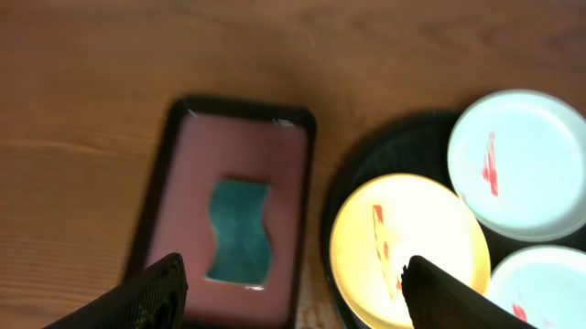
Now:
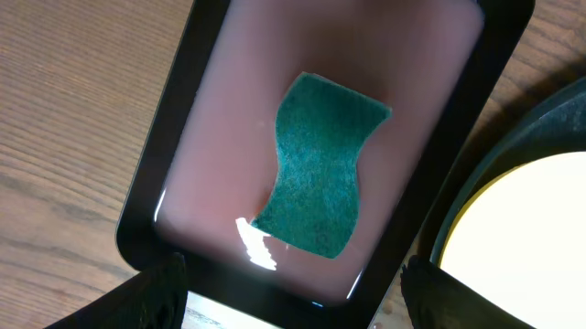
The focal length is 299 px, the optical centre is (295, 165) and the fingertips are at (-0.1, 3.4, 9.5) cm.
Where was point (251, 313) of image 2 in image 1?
out of view
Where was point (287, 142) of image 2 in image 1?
[217, 219]
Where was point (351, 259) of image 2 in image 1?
[279, 282]
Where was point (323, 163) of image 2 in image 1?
[239, 225]
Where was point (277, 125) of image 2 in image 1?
[210, 213]
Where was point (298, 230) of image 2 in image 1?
[235, 272]
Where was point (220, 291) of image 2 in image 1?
out of view
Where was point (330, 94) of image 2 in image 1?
[235, 186]
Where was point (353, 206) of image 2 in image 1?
[265, 246]
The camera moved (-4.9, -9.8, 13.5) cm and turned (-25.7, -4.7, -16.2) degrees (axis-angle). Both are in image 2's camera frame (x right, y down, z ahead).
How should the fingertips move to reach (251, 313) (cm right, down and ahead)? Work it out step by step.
Match in image 1: out of view, so can't triangulate
Depth by eye ≈ 21.6 cm
Right of the camera = (x - centre x) · depth / focal length = (251 - 295) · 21.6 / 299 = -3.2 cm
Down from the camera = (y - centre y) · depth / focal length = (313 - 165) · 21.6 / 299 = 10.7 cm
From the fingertips = (right, down, depth) - fingertips = (-3.2, 10.7, 21.6) - (-0.1, 3.4, 9.5) = (-3.1, 7.3, 12.1) cm
Is that point where the fingertips would close? no
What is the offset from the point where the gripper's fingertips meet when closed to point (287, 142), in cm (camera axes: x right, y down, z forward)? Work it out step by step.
Match in image 1: (217, 219)
Lens distortion: small
Without the rotation = (217, 219) rotated by (25.7, 4.7, 16.2) degrees = (248, 63)
Parallax in y = 63 - 142 = -79 px
Pixels from centre = 63 - 165 = -102 px
Depth = (focal length · move down - pixels from centre · move ahead) / parallax = (299 · (-9.8) - (-102) · 13.5) / (-79) = (-2930.2 - (-1377)) / (-79) = -1553.2 / (-79) = 19.7 cm
Right of the camera = (x - centre x) · depth / focal length = (287 - 295) · 19.7 / 299 = -0.5 cm
Down from the camera = (y - centre y) · depth / focal length = (142 - 165) · 19.7 / 299 = -1.5 cm
From the fingertips = (right, down, depth) - fingertips = (-0.5, -1.5, 19.7) - (-0.1, 3.4, 9.5) = (-0.4, -4.9, 10.2) cm
Is that point where the fingertips would close? no
